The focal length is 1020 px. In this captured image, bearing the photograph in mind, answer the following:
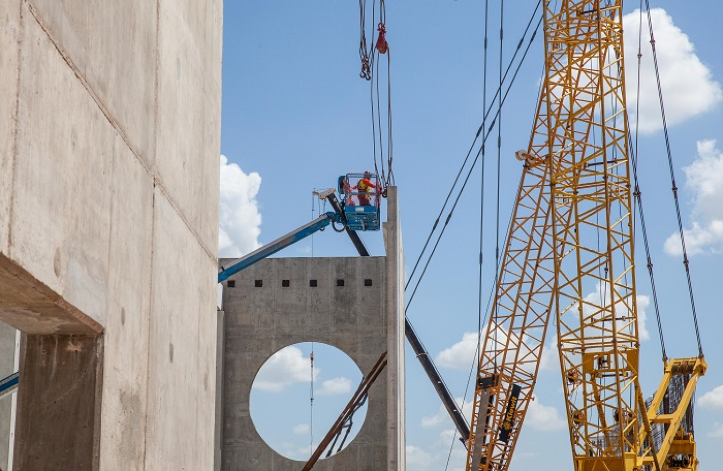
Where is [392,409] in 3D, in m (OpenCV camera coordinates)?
(0.69, 3.81, 22.31)

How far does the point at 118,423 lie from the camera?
17.3 ft

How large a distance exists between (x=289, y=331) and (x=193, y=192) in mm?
20503

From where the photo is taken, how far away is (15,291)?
14.4 feet

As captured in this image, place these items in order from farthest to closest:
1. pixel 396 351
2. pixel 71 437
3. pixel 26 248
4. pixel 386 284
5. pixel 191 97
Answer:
pixel 386 284 → pixel 396 351 → pixel 191 97 → pixel 71 437 → pixel 26 248

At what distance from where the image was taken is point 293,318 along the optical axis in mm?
27281

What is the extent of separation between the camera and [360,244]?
96.3 ft

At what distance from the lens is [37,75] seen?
4211 millimetres

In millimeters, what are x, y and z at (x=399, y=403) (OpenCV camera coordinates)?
(906, 3964, 24109)

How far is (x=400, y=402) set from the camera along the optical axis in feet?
80.4

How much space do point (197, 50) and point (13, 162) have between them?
11.1ft

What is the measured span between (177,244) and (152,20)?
1448 mm

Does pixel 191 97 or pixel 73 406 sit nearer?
pixel 73 406

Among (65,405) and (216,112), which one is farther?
(216,112)

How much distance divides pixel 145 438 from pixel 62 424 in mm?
849

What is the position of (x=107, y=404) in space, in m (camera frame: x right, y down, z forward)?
(-1.27, 0.84, 5.09)

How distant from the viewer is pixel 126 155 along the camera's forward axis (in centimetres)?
539

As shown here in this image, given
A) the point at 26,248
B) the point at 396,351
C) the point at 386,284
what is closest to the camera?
the point at 26,248

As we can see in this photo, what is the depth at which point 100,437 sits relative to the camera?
16.4 ft

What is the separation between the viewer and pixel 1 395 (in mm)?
15742

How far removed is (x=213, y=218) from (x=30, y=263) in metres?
3.61

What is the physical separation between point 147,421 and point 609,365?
23.5m

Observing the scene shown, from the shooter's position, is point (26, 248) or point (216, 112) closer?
point (26, 248)
